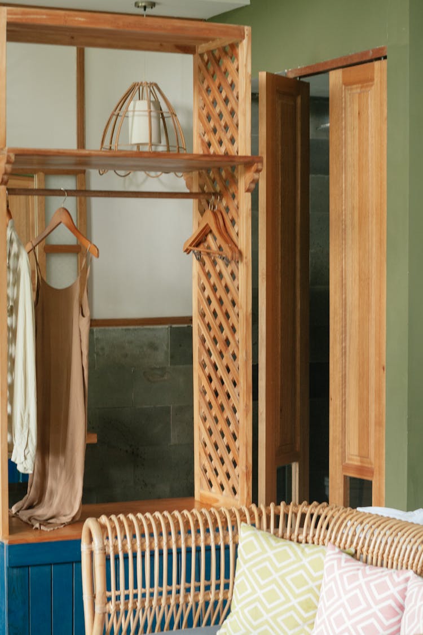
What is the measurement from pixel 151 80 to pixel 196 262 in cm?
317

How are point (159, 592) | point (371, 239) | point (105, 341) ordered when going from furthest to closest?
point (105, 341)
point (371, 239)
point (159, 592)

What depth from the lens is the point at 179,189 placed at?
9727mm

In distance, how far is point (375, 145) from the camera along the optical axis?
22.2 ft

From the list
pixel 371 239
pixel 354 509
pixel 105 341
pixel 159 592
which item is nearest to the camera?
pixel 354 509

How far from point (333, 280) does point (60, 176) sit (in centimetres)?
261

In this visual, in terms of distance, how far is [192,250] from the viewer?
6.49 meters

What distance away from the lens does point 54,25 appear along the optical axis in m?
5.46

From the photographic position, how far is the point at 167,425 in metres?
9.70

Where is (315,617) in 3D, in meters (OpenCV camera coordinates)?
(0.29, 0.84, 4.16)

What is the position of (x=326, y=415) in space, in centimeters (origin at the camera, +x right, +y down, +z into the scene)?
(82, 70, 1052)

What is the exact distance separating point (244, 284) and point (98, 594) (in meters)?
2.04

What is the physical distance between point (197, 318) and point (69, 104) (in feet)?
9.63

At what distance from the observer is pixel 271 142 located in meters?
7.36

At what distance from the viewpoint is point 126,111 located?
26.1 feet

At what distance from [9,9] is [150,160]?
0.78 metres

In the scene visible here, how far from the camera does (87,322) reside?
5996 mm

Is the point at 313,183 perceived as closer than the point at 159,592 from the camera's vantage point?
No

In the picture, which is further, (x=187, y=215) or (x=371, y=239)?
(x=187, y=215)

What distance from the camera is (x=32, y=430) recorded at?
572cm

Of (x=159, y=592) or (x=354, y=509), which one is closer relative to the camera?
(x=354, y=509)

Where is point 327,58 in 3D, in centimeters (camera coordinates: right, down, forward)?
(57, -128, 730)

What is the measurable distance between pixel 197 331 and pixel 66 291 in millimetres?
757
